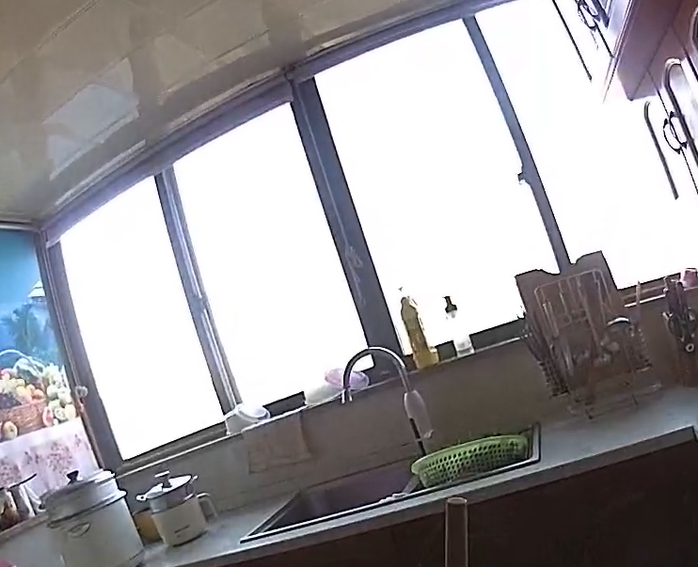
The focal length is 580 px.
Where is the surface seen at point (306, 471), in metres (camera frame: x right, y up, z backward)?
(-0.140, -0.573, -1.725)

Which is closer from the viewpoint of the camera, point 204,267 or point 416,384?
point 416,384

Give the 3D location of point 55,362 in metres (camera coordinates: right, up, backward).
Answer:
(-1.182, -0.239, -2.106)

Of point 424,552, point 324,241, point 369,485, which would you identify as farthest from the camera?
point 324,241

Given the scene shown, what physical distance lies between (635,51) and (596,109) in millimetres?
503

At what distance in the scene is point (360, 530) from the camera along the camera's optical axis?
46.24 inches

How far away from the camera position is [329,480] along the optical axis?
1696 mm

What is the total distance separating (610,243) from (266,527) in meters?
1.322

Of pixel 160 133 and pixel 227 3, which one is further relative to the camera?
pixel 160 133

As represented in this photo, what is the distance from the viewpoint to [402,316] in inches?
67.58

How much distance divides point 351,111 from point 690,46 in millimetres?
1183

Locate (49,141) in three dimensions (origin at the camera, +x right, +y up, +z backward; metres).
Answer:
(-1.074, 0.569, -1.851)

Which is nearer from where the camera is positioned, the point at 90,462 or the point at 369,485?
the point at 369,485

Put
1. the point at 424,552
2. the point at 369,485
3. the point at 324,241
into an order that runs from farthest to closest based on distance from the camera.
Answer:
the point at 324,241
the point at 369,485
the point at 424,552

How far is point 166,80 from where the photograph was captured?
1846 millimetres

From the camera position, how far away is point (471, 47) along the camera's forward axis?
1.877 meters

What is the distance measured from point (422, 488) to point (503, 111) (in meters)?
1.231

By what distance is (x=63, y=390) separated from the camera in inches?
81.93

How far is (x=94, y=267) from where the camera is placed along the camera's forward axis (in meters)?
2.226

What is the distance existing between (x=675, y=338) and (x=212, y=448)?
146.7cm

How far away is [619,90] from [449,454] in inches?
44.38

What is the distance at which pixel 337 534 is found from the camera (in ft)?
3.913

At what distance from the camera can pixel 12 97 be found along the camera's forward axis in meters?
1.546
